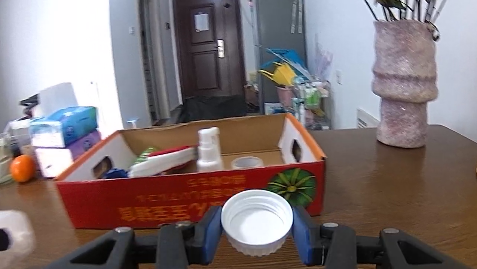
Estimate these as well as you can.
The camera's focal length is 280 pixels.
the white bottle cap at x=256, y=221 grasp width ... 32 millimetres
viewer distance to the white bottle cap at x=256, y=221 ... 128 millimetres
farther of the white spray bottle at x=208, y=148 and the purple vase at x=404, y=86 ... the purple vase
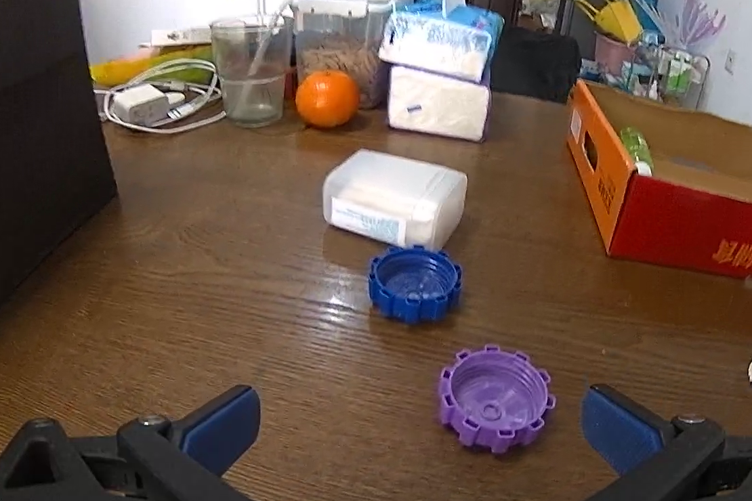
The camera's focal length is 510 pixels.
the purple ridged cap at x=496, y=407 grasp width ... 55 millimetres
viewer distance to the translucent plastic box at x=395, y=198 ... 327 millimetres
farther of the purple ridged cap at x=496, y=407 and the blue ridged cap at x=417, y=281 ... the blue ridged cap
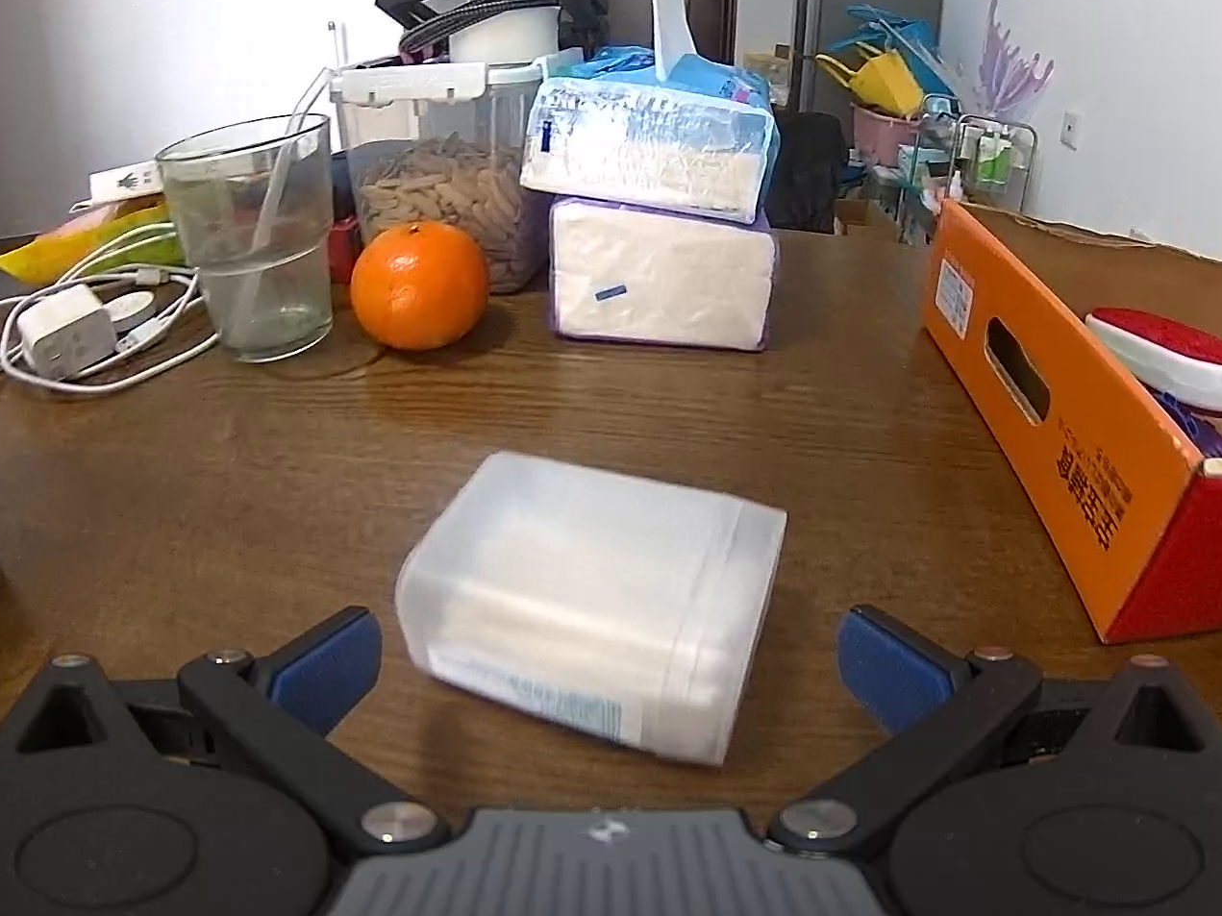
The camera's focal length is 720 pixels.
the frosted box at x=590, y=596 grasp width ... 83 millimetres
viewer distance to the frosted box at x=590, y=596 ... 159 millimetres
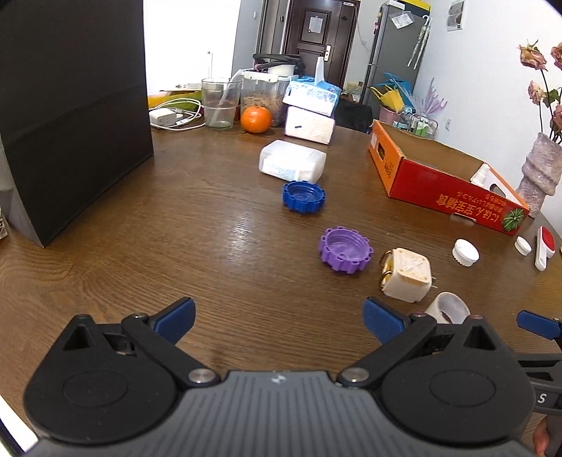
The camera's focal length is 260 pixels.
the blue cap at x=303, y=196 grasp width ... 54 millimetres
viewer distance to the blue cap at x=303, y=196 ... 336 millimetres
